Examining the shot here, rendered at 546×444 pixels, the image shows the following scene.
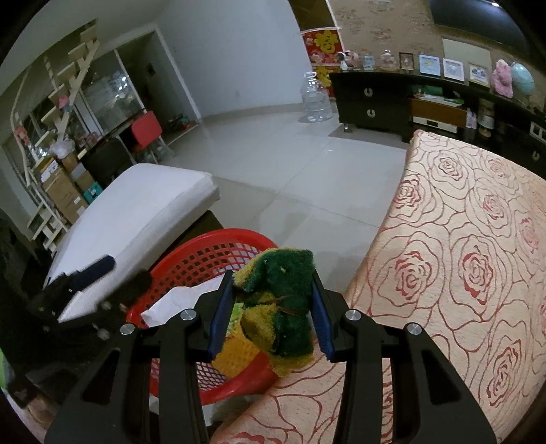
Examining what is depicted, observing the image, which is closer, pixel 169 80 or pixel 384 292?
pixel 384 292

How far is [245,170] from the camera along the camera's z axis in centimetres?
135.4

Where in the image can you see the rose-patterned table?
[461, 256]

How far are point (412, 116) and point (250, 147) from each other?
1.208 metres

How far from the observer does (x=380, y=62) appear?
0.835m

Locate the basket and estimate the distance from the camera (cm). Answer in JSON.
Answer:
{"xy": [205, 249], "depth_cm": 27.3}

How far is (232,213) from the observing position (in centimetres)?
106.7

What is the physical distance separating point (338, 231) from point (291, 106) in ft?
5.563

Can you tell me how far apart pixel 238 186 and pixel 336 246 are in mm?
729

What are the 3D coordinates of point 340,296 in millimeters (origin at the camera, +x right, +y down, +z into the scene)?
(32, 33, 90)

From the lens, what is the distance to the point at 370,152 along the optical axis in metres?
1.057

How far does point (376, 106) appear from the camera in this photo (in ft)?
3.253

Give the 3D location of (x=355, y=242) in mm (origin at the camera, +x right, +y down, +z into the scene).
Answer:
(303, 64, 718)

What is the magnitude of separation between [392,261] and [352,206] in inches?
26.08

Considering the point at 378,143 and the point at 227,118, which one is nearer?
the point at 378,143

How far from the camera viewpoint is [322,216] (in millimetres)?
852

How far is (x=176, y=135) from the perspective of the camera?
318.3cm

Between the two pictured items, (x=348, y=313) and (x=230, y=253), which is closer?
(x=348, y=313)

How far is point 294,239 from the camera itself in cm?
81.8
